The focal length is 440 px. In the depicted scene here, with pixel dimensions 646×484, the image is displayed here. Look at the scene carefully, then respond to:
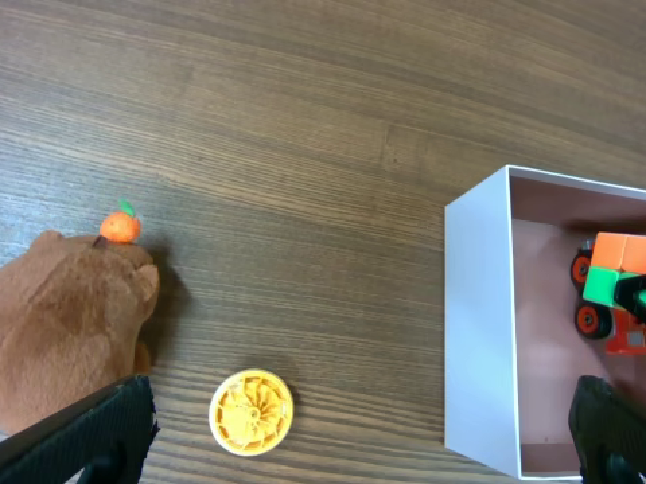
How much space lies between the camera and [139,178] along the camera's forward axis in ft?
1.064

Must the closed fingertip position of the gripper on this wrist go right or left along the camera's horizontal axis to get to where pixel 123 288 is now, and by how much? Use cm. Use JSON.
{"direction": "left", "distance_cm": 11.4}

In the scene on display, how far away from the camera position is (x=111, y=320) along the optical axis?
0.233 metres

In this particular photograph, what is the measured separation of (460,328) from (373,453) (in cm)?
10.9

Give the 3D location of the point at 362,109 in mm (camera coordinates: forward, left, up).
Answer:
(373, -35, 113)

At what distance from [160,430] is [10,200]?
0.180m

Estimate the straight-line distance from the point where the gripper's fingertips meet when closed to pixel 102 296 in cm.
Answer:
18.5

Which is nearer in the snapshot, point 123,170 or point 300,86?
point 123,170

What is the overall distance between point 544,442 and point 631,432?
315 millimetres

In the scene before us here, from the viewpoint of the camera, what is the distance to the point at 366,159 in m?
0.362

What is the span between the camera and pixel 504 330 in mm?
260

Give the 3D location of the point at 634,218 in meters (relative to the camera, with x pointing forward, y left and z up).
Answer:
(0.343, -0.263, 0.020)

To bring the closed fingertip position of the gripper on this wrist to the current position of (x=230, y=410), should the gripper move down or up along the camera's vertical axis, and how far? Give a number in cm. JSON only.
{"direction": "down", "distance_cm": 7.0}

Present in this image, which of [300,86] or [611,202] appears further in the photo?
[300,86]

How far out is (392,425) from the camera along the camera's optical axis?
31.3cm

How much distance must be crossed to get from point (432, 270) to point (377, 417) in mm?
120

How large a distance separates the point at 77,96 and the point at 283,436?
278 millimetres

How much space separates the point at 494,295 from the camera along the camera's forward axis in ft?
0.903

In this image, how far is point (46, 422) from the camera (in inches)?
2.94

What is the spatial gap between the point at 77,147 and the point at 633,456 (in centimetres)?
35.3

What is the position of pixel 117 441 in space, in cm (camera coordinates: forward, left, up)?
(8.6, 3.9, -3.8)

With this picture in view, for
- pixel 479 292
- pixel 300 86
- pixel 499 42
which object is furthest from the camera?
pixel 499 42

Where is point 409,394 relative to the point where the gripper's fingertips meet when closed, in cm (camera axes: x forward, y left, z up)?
(22.6, -5.7, -8.0)

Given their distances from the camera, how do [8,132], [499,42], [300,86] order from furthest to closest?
[499,42]
[300,86]
[8,132]

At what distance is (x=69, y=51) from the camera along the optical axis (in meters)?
0.338

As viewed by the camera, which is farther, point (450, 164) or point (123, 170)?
point (450, 164)

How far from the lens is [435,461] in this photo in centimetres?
31.2
